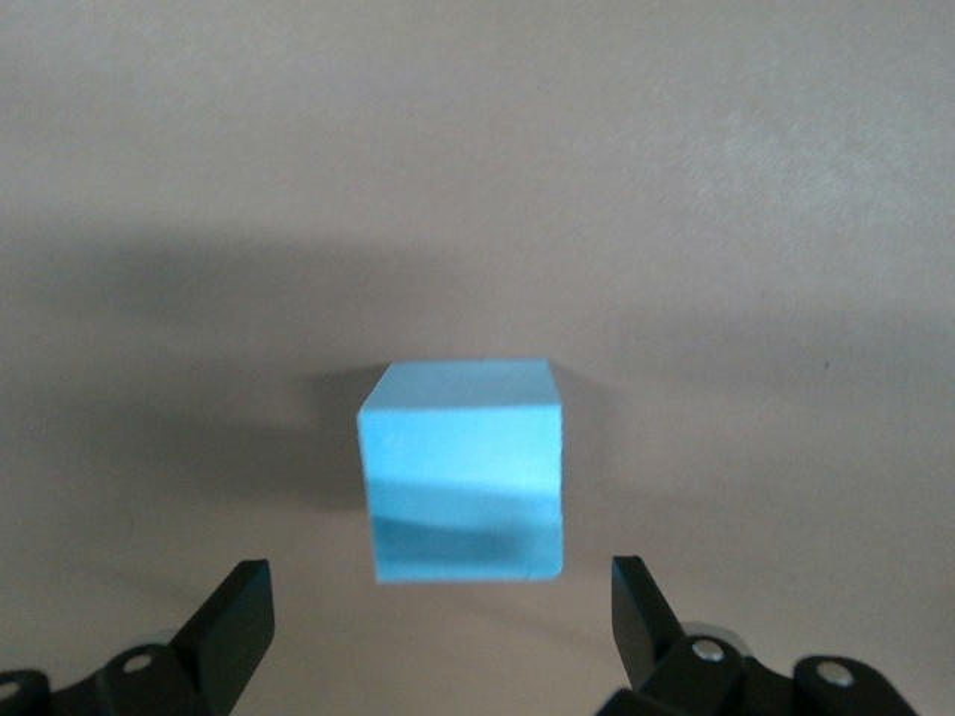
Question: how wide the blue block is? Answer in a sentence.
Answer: The width of the blue block is 5.9 cm.

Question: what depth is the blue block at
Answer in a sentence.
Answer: The scene depth at the blue block is 17.3 cm.

